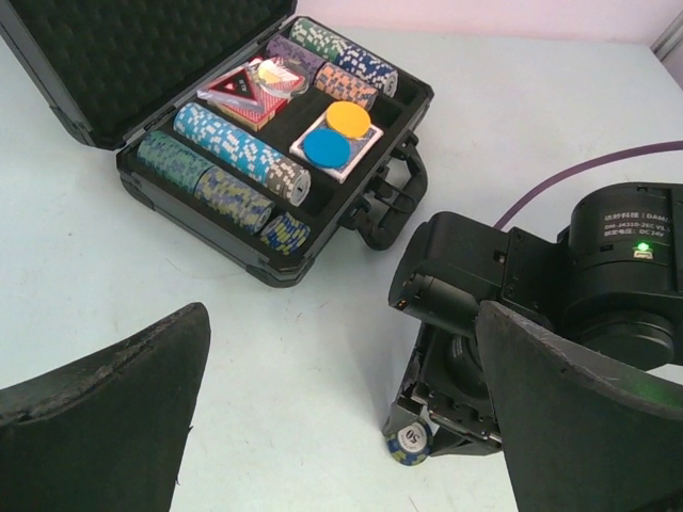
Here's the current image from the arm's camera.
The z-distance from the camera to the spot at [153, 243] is 45.7 centimetres.
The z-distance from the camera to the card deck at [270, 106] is 49.5 centimetres.
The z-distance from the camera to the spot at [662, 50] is 85.7 centimetres.
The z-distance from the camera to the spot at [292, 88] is 51.0 centimetres.
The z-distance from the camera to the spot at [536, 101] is 69.5 centimetres.
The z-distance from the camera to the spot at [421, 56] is 69.4 centimetres.
